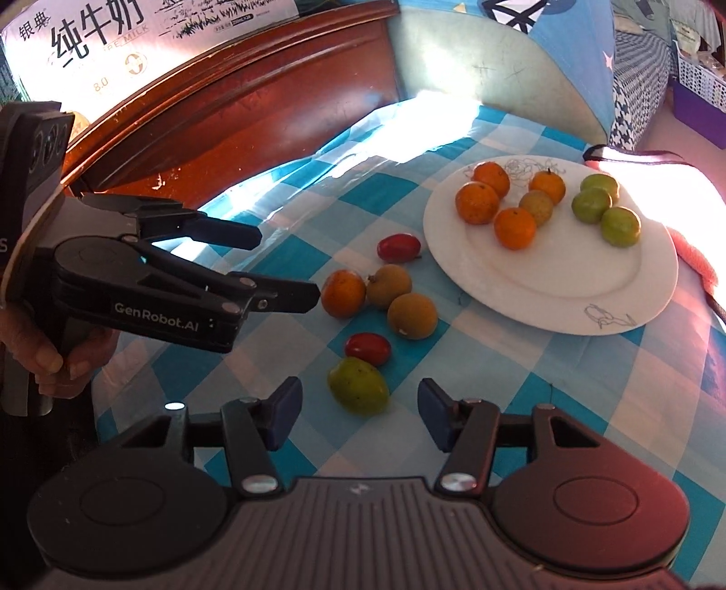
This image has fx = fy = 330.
Which is at less depth: point (364, 313) or the green fruit seen at (358, 385)? Answer in JSON. -> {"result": "green fruit seen at (358, 385)"}
Which is at less depth: point (372, 115) or point (204, 201)? Answer in JSON. -> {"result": "point (204, 201)"}
Which is at less depth: point (257, 313) or point (583, 380)? Answer in JSON. -> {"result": "point (583, 380)"}
At what distance from the camera does point (544, 229) appear (millimeters)? Answer in JSON. -> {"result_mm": 221}
camera to point (407, 290) distance pls
In millimeters, please. Answer in JSON. -> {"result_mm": 205}
